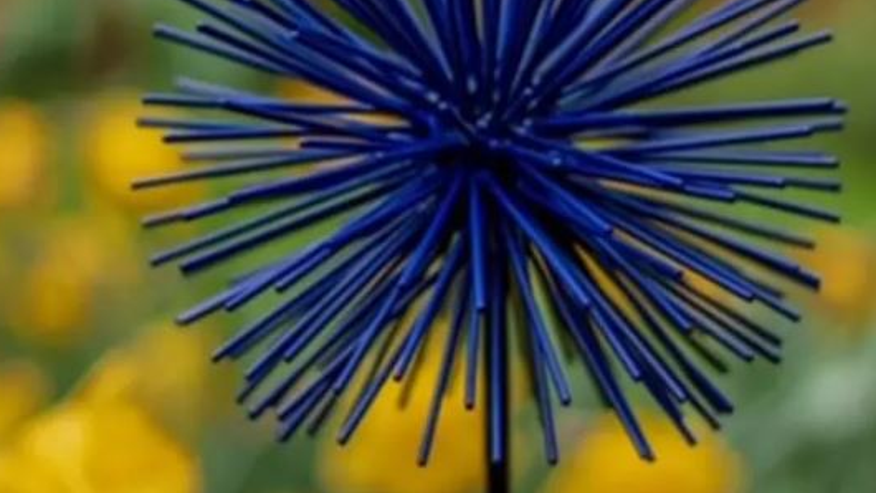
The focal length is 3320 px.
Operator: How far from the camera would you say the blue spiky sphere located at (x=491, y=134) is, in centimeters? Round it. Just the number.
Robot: 80
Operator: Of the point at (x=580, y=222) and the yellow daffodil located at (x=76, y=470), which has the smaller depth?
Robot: point at (x=580, y=222)
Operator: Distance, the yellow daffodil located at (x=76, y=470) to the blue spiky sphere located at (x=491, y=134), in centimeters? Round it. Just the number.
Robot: 18
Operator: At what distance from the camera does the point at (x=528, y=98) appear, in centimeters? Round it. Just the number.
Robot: 81
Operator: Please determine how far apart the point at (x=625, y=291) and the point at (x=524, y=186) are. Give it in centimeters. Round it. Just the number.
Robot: 4
